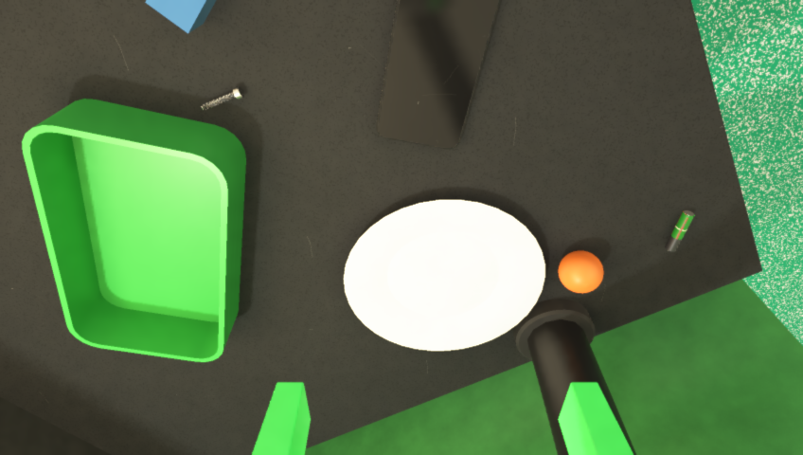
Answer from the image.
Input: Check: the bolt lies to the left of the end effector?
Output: Yes
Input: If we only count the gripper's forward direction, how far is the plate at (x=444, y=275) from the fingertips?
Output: 12 inches forward.
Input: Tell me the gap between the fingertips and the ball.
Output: It measures 14 inches.
